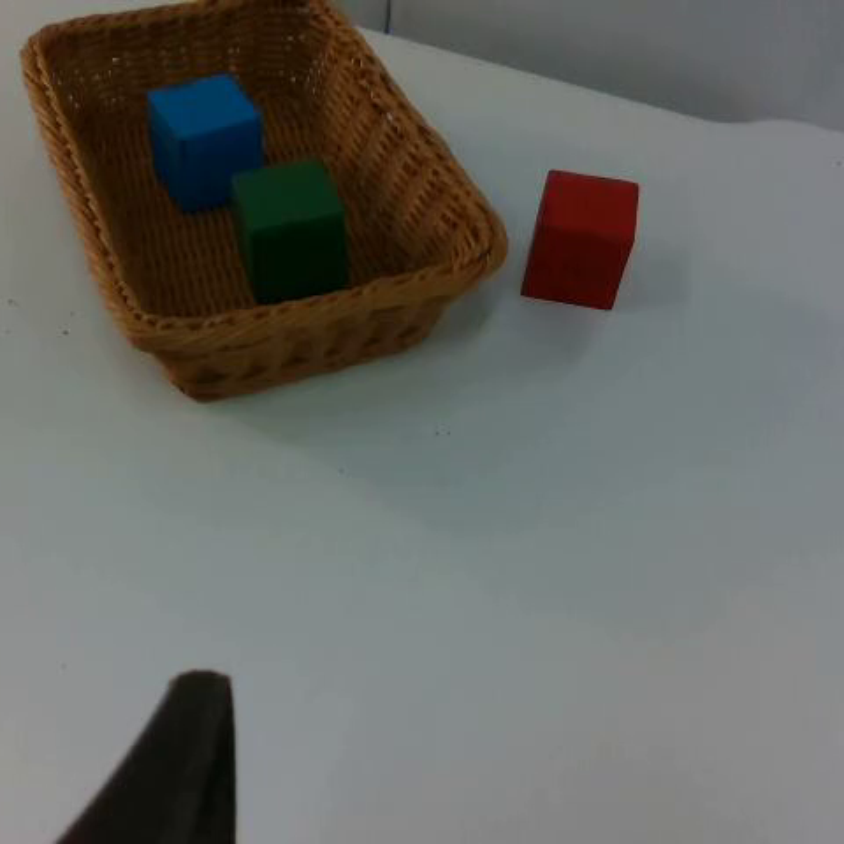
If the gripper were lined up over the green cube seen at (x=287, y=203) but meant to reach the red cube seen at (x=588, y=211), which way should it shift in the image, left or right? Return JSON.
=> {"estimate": "right"}
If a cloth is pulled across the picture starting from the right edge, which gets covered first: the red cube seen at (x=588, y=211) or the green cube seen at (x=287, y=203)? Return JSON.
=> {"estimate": "the red cube"}
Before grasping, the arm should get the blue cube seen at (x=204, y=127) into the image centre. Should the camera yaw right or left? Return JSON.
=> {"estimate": "left"}
